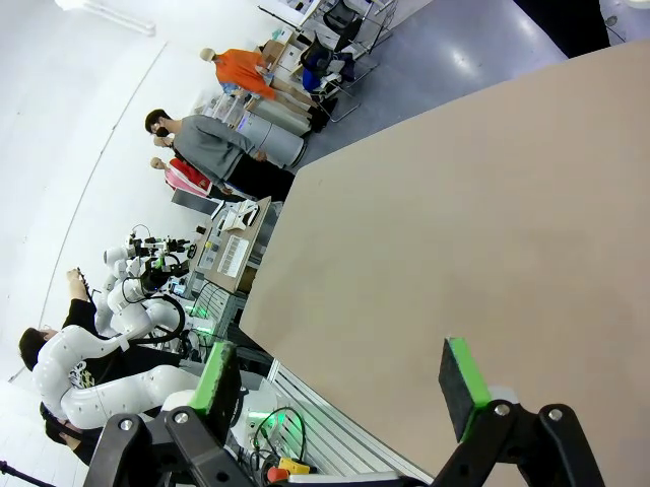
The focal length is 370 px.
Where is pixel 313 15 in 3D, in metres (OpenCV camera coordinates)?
(-0.139, -2.550, 3.423)

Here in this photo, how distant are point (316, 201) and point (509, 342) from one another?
28.99 inches

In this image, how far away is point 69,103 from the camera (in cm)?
330.6

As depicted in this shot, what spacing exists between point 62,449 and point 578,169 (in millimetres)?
4793

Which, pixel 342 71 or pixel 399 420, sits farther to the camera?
pixel 342 71

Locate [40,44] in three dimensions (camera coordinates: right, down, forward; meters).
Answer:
(-3.517, -2.545, 2.980)

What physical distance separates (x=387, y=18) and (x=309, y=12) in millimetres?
1095

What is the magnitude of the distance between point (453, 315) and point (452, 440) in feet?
0.539

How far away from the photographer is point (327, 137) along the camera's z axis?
4.026m

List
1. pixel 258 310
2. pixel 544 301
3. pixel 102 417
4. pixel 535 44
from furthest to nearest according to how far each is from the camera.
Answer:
pixel 535 44, pixel 258 310, pixel 102 417, pixel 544 301

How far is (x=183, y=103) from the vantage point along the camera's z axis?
3.990m

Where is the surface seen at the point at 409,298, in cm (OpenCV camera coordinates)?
(12.8, 7.3, 54.9)

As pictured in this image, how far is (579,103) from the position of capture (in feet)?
1.256

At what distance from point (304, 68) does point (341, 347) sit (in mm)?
3581

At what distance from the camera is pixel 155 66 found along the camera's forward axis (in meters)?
3.796

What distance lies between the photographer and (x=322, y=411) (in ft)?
2.834

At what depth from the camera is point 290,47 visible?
3711 millimetres

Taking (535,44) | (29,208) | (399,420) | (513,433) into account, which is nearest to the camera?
(513,433)

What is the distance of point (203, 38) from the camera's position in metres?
4.000

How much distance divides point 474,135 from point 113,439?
61.1 cm

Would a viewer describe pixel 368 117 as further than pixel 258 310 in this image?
Yes

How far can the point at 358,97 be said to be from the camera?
145.49 inches

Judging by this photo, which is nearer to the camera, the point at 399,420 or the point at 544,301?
the point at 544,301
